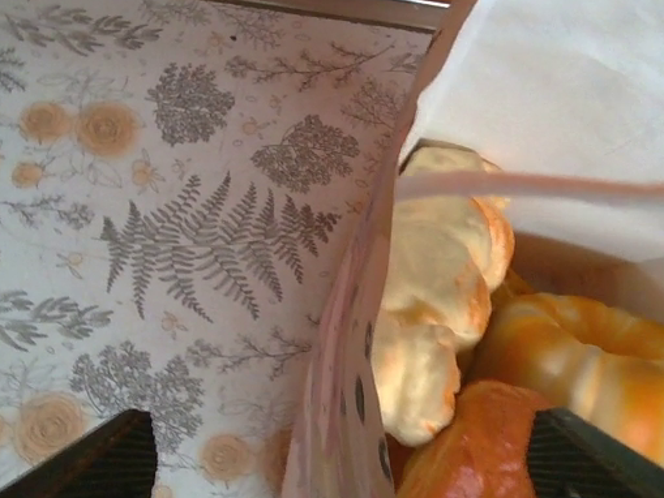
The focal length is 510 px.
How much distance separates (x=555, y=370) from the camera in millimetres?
166

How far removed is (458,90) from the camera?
0.519 feet

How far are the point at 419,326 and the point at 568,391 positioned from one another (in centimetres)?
5.6

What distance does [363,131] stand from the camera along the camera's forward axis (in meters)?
0.37

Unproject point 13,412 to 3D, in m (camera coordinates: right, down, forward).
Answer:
(-0.191, 0.098, 0.301)

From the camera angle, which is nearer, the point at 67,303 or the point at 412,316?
the point at 412,316

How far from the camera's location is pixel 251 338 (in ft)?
1.07

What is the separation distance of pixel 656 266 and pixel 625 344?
0.04 meters

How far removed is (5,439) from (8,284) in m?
0.09

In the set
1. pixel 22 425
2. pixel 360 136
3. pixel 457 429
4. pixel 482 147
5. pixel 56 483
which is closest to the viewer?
pixel 56 483

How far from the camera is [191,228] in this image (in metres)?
0.34

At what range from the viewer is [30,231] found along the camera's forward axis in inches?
12.82

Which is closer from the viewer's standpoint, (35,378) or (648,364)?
(648,364)

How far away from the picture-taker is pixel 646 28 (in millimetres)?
106

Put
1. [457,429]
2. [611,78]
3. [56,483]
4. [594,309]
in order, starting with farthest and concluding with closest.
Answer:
1. [594,309]
2. [457,429]
3. [611,78]
4. [56,483]

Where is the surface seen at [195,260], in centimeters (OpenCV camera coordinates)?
(-9.0, 0.7, 33.4)

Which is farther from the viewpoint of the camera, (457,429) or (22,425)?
(22,425)

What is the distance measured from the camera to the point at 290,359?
32.7 cm

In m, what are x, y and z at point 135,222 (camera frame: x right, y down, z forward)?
(-0.130, -0.018, 0.335)

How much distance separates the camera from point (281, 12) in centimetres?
38.4

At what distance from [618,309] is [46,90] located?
1.211ft

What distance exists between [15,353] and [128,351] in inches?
2.65

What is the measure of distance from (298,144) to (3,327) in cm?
22.3
